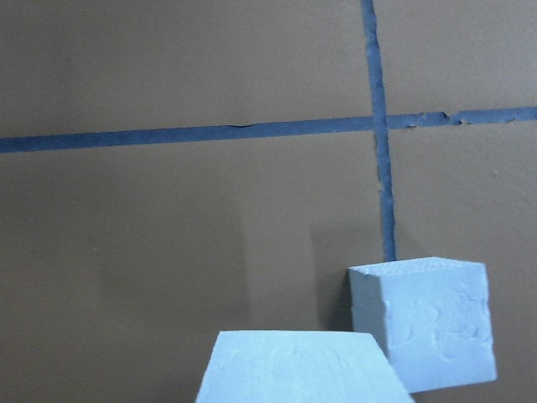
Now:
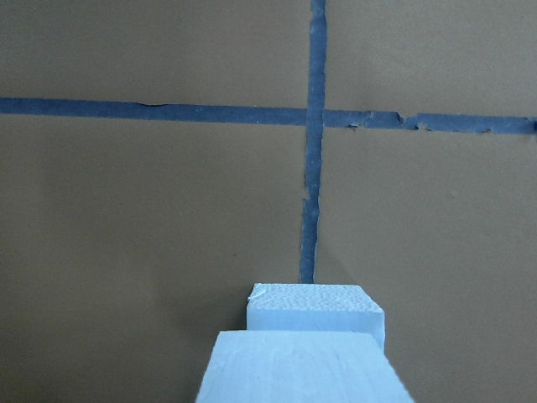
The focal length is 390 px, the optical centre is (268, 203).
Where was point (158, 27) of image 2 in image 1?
[239, 59]
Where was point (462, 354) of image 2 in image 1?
[519, 300]
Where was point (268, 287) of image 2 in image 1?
[366, 267]
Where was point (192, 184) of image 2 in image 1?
[285, 189]
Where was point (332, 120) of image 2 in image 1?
[394, 123]
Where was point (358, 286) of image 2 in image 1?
[435, 257]
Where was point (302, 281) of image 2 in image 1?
[387, 260]
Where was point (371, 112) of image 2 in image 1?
[423, 113]
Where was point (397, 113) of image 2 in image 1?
[443, 113]
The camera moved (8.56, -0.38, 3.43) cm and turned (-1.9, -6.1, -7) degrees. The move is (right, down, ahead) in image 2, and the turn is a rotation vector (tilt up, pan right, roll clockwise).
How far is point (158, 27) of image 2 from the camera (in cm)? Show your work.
In image 1: (239, 59)
Lens distortion: small
With the camera's turn undone = (239, 59) rotated by (1.9, 6.1, 7) degrees = (299, 44)
Disparity in x = 299 - 158 = 141 px
Pixels from centre = 299 - 268 = 31 px
Depth = (focal length * move right - pixels from centre * move ahead) / disparity = (390 * 8.56 - 31 * 3.43) / 141 = (3338.4 - 106.33) / 141 = 3232.07 / 141 = 22.9 cm
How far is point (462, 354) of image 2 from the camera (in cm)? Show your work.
In image 1: (519, 300)
Lens distortion: small
With the camera's turn undone = (519, 300) rotated by (1.9, 6.1, 7) degrees = (565, 328)
Disparity in x = 565 - 462 = 103 px
Pixels from centre = 565 - 268 = 297 px
Depth = (focal length * move right - pixels from centre * move ahead) / disparity = (390 * 8.56 - 297 * 3.43) / 103 = (3338.4 - 1018.71) / 103 = 2319.69 / 103 = 22.5 cm
